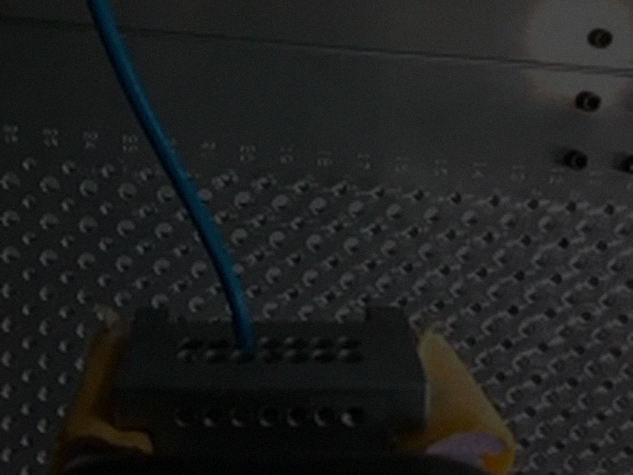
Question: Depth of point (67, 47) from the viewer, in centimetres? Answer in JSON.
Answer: {"result_cm": 41.6}

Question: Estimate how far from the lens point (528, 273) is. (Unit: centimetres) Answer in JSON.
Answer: {"result_cm": 47.0}

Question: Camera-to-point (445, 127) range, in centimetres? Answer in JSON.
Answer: {"result_cm": 44.3}

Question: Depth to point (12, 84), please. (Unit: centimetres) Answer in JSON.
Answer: {"result_cm": 42.0}

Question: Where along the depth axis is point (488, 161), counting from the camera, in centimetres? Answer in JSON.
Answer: {"result_cm": 45.0}

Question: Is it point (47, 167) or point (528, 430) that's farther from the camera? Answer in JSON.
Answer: {"result": "point (528, 430)"}

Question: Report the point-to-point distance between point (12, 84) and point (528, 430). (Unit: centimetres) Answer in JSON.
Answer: {"result_cm": 33.7}

